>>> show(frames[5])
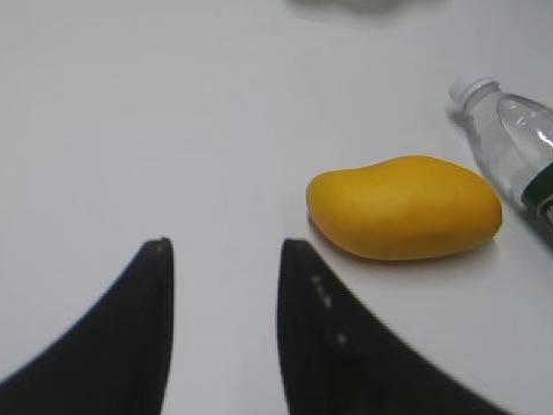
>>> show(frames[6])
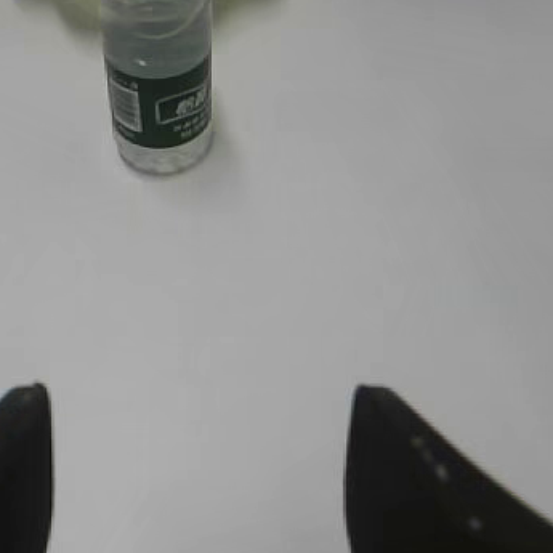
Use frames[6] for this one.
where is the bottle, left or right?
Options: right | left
left
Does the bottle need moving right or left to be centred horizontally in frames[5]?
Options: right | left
left
